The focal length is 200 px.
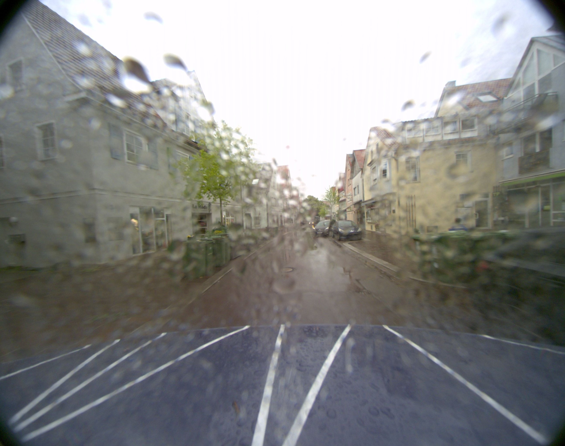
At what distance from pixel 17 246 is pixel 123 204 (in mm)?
4644

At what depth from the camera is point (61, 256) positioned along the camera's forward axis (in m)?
7.63

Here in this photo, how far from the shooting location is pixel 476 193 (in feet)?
45.2

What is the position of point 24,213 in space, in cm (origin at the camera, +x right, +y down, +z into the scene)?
(-1046, -48, 802)

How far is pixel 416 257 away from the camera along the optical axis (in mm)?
5101

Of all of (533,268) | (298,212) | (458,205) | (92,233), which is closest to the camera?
(533,268)

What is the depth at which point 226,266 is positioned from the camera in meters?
7.57

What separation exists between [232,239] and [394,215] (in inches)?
503

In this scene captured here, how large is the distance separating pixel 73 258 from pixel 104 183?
305 cm

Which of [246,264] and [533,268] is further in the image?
[246,264]

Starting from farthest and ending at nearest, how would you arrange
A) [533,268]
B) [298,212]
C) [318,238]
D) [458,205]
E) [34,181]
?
[298,212], [318,238], [458,205], [34,181], [533,268]

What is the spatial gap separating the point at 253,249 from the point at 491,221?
16.4m

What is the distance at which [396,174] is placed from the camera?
14.6 m

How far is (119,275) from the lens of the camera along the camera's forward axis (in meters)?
7.75

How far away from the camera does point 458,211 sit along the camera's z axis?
1390 cm

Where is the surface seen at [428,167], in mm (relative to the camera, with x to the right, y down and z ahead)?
(10345, -4161, 14217)

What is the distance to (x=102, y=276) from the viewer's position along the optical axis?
7.15 meters

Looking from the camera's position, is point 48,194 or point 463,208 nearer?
point 48,194

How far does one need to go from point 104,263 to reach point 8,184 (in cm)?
560

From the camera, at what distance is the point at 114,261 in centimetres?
769

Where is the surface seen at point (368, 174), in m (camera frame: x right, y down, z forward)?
(9.40, -5.68, 22.06)

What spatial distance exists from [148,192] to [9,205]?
5216 mm
